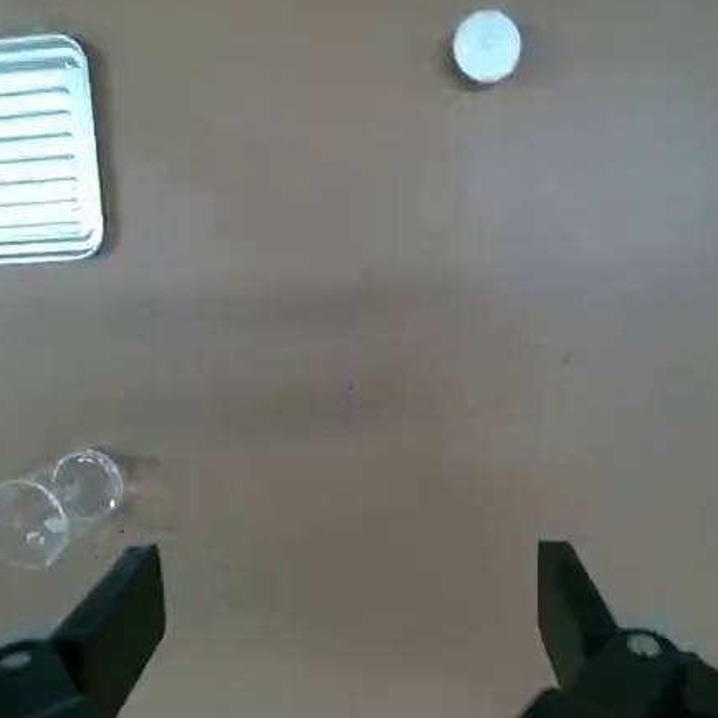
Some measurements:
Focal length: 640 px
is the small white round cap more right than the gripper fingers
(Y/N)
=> Y
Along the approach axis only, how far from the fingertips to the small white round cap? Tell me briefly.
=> The axial distance from the jaws to the small white round cap is 36.5 cm.
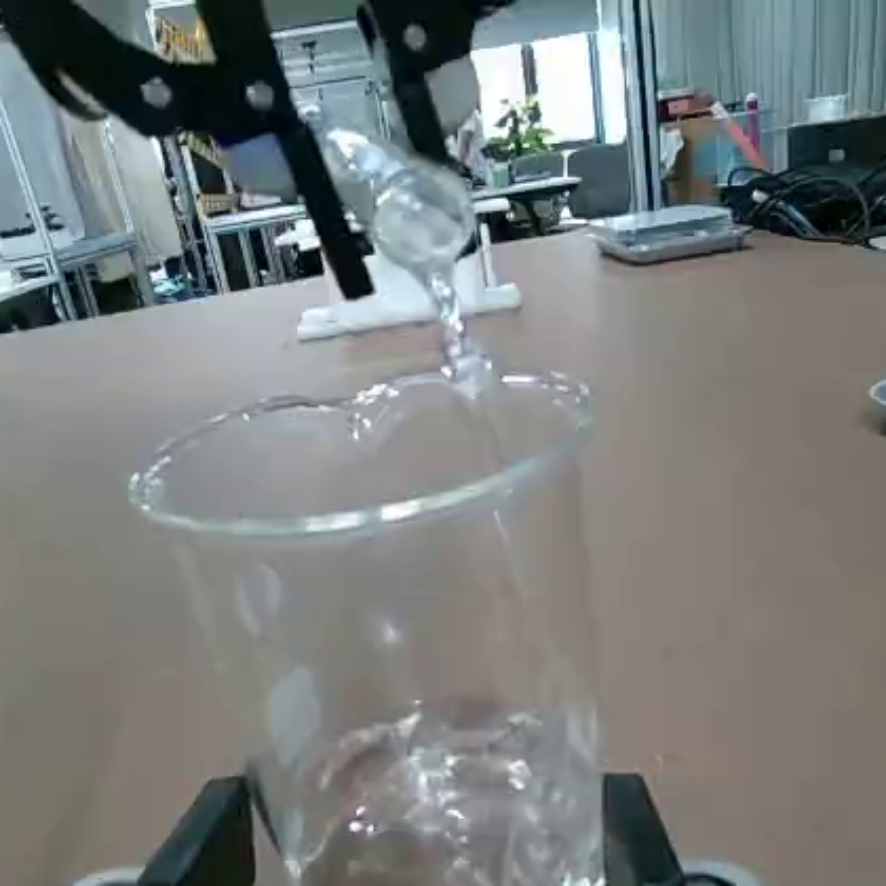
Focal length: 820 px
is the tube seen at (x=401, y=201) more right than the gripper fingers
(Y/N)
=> N
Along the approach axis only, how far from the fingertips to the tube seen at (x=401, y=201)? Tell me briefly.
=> The axial distance from the jaws to the tube seen at (x=401, y=201) is 9.4 cm.
